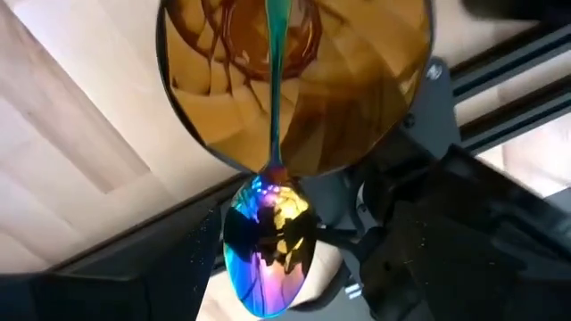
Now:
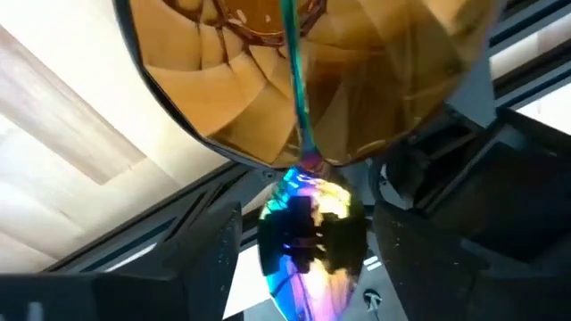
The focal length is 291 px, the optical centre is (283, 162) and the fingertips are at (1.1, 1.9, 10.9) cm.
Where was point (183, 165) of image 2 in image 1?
[181, 181]
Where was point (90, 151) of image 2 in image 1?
[100, 161]
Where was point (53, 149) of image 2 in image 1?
[68, 157]
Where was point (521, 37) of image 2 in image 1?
[482, 90]
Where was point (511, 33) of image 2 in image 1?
[473, 86]
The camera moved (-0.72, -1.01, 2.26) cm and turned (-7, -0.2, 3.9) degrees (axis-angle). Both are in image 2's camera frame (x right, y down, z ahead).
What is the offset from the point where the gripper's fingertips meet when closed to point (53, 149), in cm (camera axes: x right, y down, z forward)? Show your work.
Same point in image 1: (68, 157)
Lens distortion: small
Without the rotation = (68, 157) rotated by (7, 0.2, -3.9) degrees = (67, 136)
Shift in x = 67 - 53 = 14 px
Pixels from centre = 67 - 283 = -216 px
Depth = (focal length * move right - pixels from centre * move ahead) / shift = (291 * (-0.72) - (-216) * 2.26) / 14 = (-209.52 - (-488.16)) / 14 = 278.64 / 14 = 19.9 cm
Right of the camera: about -15.9 cm
Down from the camera: about -0.9 cm
Offset = (right, down, depth) - fingertips = (-15.9, -0.9, 19.9) - (1.1, 1.9, 10.9) = (-17.0, -2.8, 9.0) cm
If I closed now, would that point be between the fingertips? no
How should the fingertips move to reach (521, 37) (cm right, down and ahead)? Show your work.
Same point in image 1: (482, 90)
Lens distortion: small
Without the rotation = (482, 90) rotated by (7, 0.2, -3.9) degrees = (485, 36)
Shift in x = 485 - 521 = -36 px
Pixels from centre = 485 - 283 = 202 px
Depth = (focal length * move right - pixels from centre * move ahead) / shift = (291 * (-0.72) - 202 * 2.26) / (-36) = (-209.52 - 456.52) / (-36) = -666.04 / (-36) = 18.5 cm
Right of the camera: about 15.4 cm
Down from the camera: about -8.1 cm
Offset = (right, down, depth) - fingertips = (15.4, -8.1, 18.5) - (1.1, 1.9, 10.9) = (14.3, -10.0, 7.6) cm
If I closed now, would that point be between the fingertips? no
